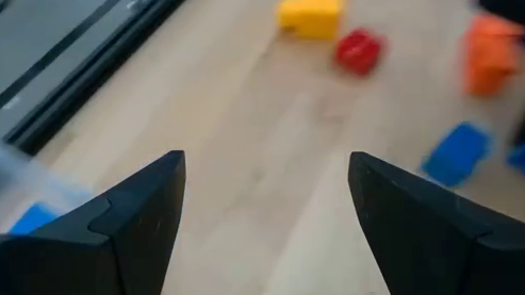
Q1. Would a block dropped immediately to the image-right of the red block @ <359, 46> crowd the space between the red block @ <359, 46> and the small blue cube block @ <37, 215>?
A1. no

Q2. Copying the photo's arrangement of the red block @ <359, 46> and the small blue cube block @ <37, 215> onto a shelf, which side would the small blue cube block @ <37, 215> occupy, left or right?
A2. left

